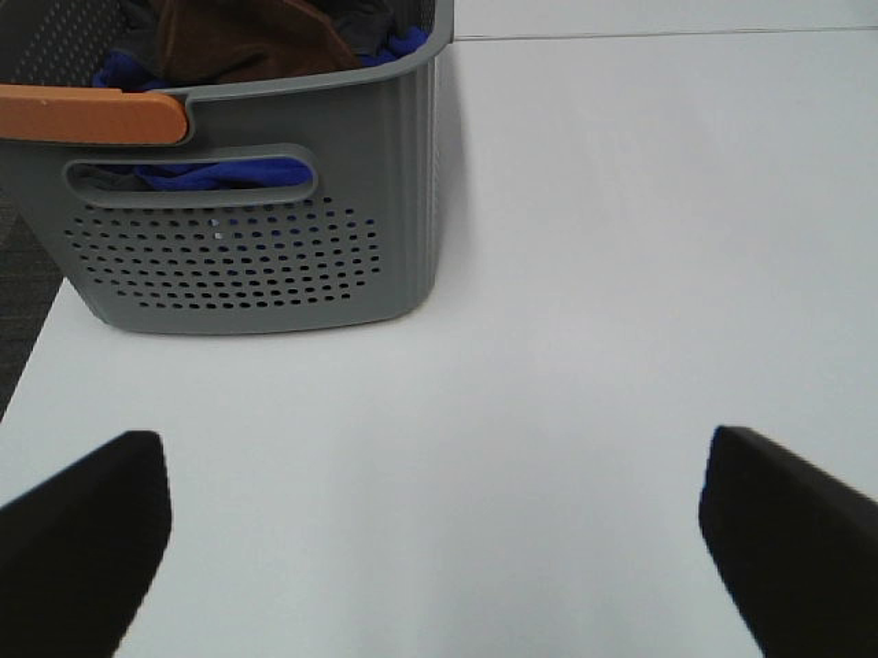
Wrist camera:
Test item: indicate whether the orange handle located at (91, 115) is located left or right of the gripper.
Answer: The orange handle located at (91, 115) lies to the gripper's left.
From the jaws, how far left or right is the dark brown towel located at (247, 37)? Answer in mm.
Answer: Centering the tool tip on the dark brown towel located at (247, 37) calls for a sideways translation of 127 mm left.
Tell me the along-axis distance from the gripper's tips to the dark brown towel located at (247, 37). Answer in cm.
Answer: To be level with the dark brown towel located at (247, 37), the gripper must still advance 41.6 cm.
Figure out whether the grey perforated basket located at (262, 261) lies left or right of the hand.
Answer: In this image, the grey perforated basket located at (262, 261) sits on the gripper's left.
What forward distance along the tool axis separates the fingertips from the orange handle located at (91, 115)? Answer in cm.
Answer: To be level with the orange handle located at (91, 115), the gripper must still advance 19.9 cm.
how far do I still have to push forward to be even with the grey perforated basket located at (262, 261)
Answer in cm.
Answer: Along where the gripper points, the separation between its tips and the grey perforated basket located at (262, 261) is 26.8 cm.
